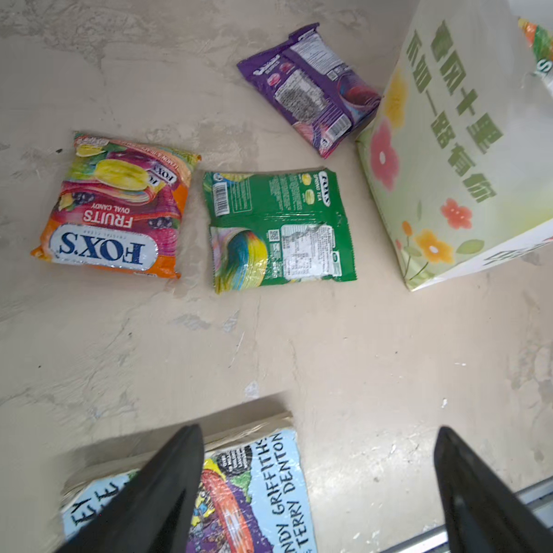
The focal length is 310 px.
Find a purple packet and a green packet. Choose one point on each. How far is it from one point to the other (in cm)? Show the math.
Purple packet: pixel (298, 73), depth ≈ 40.4 cm
Green packet: pixel (279, 225), depth ≈ 34.6 cm
Offset across the image ≈ 19.3 cm
Depth offset = 40.4 - 34.6 = 5.8 cm
Straight-line distance = sqrt(offset across the image^2 + depth offset^2) = sqrt(19.3^2 + 5.8^2) = 20.2 cm
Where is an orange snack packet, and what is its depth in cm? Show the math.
Pixel: (116, 214)
Opposite edges: (105, 268), (127, 141)
Span in pixels = sqrt((127 - 105)^2 + (268 - 141)^2) = 129 px
Physical span ≈ 12.9 cm
Distance = focal length * physical span / span in pixels = 310 * 12.9 / 129 = 31.0 cm
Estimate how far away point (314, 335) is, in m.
0.356
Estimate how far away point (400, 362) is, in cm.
36.8
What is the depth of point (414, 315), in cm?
38.5
